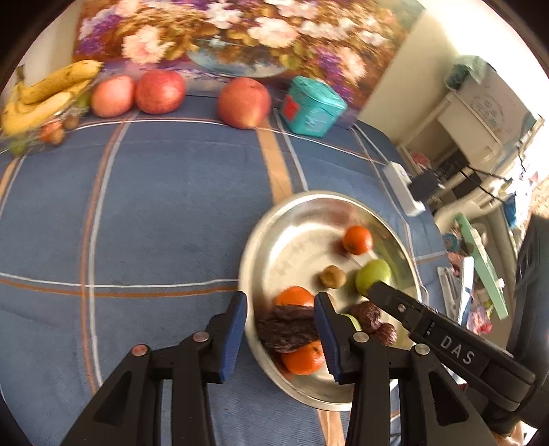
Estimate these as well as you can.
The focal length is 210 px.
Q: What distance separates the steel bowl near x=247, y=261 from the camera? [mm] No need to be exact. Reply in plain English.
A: That's 163mm.
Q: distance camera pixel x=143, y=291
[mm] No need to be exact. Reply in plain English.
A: Roughly 148mm from the viewpoint.
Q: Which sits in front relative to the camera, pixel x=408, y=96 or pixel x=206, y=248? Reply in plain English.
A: I'd say pixel x=206, y=248.
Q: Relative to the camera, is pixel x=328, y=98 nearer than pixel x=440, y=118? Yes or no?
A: Yes
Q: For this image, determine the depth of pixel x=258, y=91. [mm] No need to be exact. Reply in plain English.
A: It's about 232mm away.
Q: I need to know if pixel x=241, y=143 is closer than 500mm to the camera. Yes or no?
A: Yes
